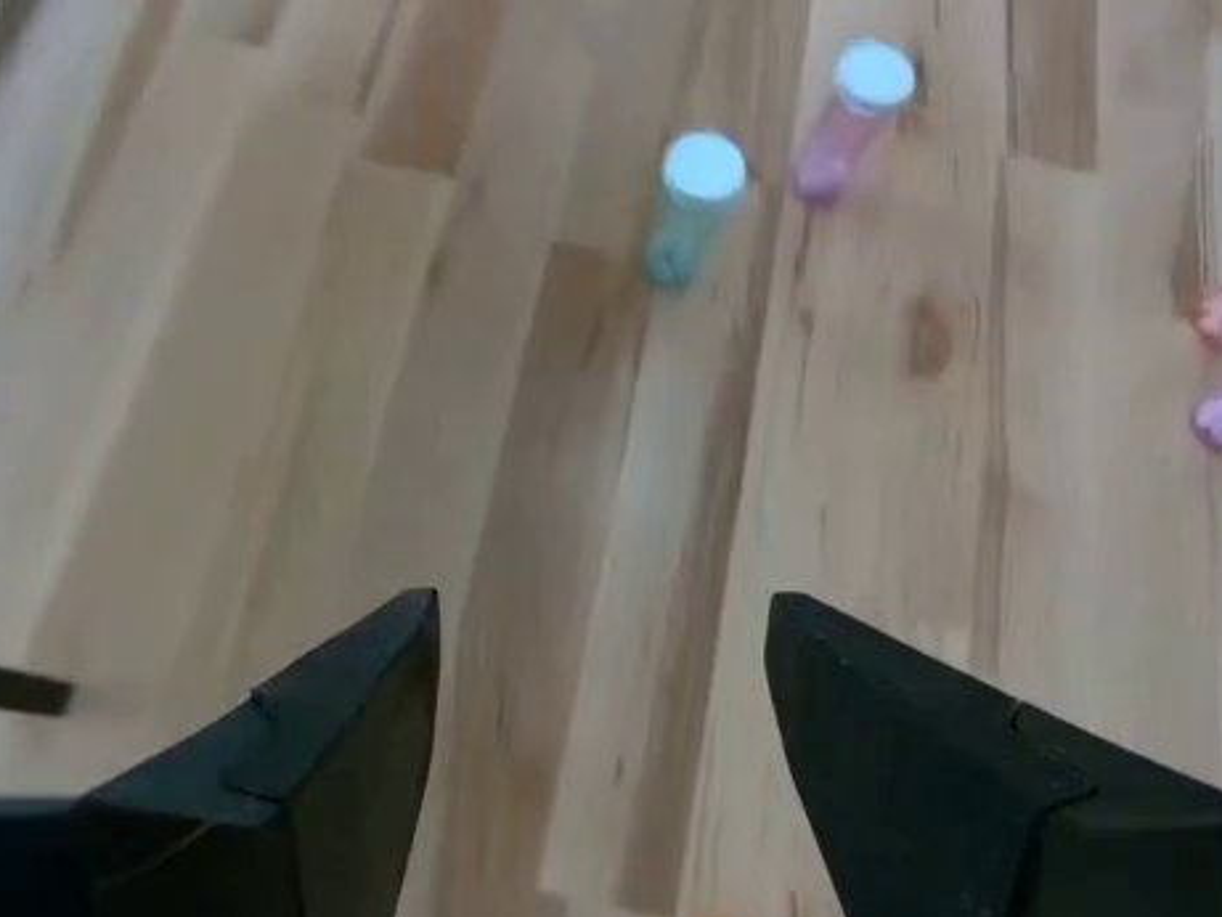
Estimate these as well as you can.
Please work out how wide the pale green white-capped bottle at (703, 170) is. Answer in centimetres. 2.3 centimetres.
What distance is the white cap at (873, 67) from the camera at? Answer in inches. 11.5 inches.
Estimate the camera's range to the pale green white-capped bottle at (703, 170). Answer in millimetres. 276 millimetres.
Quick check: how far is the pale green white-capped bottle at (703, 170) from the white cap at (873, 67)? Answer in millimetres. 76 millimetres.
